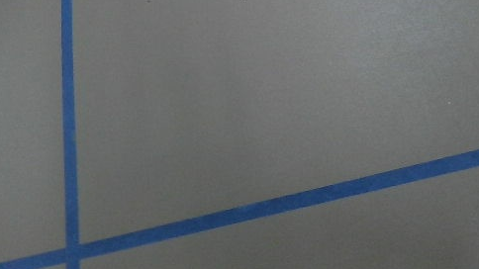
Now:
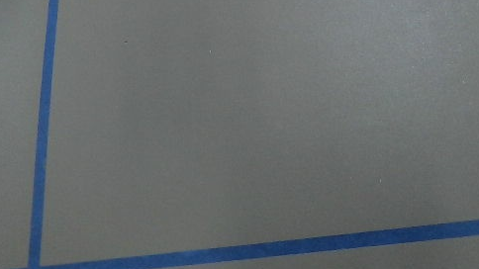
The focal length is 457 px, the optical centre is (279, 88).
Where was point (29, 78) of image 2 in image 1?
[47, 51]
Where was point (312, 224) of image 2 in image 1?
[380, 158]
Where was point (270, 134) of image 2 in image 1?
[319, 72]
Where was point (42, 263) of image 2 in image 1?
[81, 241]
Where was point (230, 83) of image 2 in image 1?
[267, 27]
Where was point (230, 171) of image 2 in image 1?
[280, 116]
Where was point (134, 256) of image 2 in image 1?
[185, 219]
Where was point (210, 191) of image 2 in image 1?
[261, 139]
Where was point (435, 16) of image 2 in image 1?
out of view
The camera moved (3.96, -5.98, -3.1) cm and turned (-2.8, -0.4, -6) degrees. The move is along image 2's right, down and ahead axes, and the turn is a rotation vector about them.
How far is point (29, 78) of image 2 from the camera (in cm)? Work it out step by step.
Match in image 1: (47, 51)
Lens distortion: small
Without the rotation = (47, 51) rotated by (2.8, 0.4, 6) degrees = (56, 5)
Shift in y = 5 - 78 = -73 px
Pixels from centre = 5 - 88 = -83 px
Depth = (focal length · move down - pixels from centre · move ahead) / shift = (457 · (-5.98) - (-83) · (-3.1)) / (-73) = (-2732.86 - 257.3) / (-73) = -2990.16 / (-73) = 41.0 cm
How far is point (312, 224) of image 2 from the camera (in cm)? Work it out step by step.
Match in image 1: (380, 158)
Lens distortion: small
Without the rotation = (380, 158) rotated by (2.8, 0.4, 6) degrees = (376, 146)
Shift in y = 146 - 224 = -78 px
Pixels from centre = 146 - 88 = 58 px
Depth = (focal length · move down - pixels from centre · move ahead) / shift = (457 · (-5.98) - 58 · (-3.1)) / (-78) = (-2732.86 - (-179.8)) / (-78) = -2553.06 / (-78) = 32.7 cm
